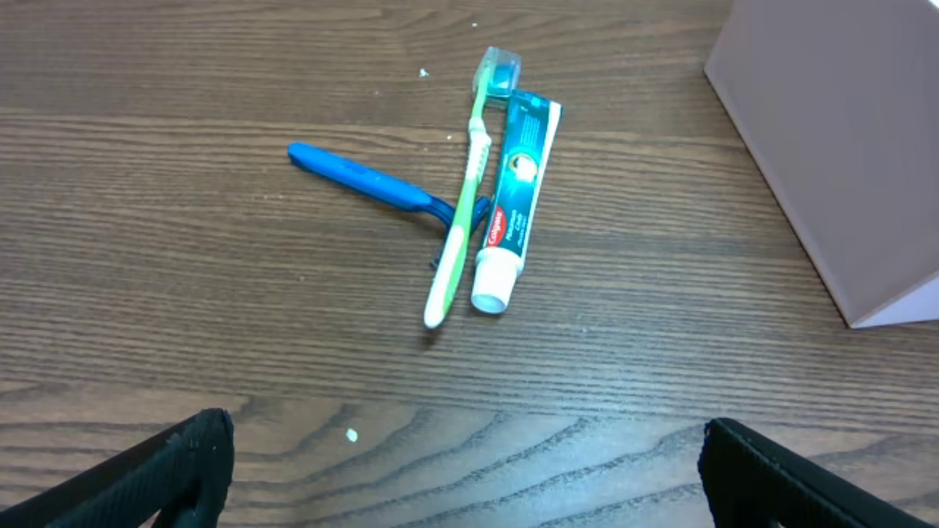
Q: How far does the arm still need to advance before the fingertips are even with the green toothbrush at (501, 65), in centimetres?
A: 23.9 centimetres
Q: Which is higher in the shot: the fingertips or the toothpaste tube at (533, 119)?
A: The toothpaste tube at (533, 119)
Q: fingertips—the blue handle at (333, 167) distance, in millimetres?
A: 183 millimetres
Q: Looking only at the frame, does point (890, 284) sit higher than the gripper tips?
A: Yes
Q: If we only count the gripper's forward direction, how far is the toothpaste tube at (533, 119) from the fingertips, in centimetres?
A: 19.6 centimetres
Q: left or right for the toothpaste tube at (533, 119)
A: Right
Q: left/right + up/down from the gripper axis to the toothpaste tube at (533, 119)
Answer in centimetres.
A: Right 3.4 centimetres, then up 3.0 centimetres
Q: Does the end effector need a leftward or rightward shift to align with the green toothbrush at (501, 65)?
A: Right
